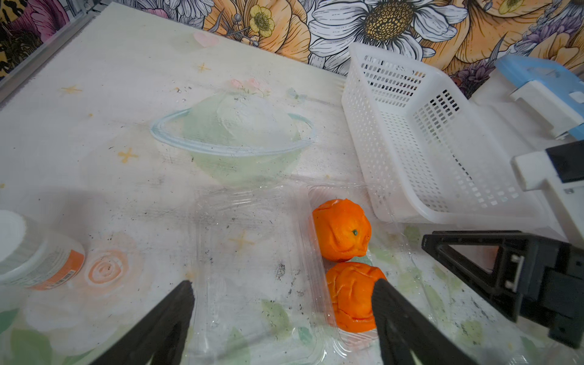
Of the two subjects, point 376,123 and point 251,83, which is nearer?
point 376,123

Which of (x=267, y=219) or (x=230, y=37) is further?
(x=230, y=37)

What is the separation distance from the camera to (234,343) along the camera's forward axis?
20.5 centimetres

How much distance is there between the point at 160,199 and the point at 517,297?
36.2 cm

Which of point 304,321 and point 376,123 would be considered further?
point 376,123

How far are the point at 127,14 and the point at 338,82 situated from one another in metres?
0.47

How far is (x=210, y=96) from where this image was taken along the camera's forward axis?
357 mm

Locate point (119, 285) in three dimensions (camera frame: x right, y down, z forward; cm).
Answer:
(-16.2, 10.0, 20.0)

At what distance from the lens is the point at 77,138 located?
259 millimetres

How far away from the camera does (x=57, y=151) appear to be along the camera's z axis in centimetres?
24.5

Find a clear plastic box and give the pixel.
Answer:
(395, 269)

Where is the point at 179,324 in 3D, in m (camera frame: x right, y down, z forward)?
(-0.043, 0.056, 0.083)

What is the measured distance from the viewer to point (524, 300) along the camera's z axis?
171 mm

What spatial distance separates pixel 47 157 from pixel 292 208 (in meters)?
0.30

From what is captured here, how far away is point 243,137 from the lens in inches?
13.16

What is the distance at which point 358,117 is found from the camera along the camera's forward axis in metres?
0.38

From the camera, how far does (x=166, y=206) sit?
9.82 inches

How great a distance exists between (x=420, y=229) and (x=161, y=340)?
0.38 meters
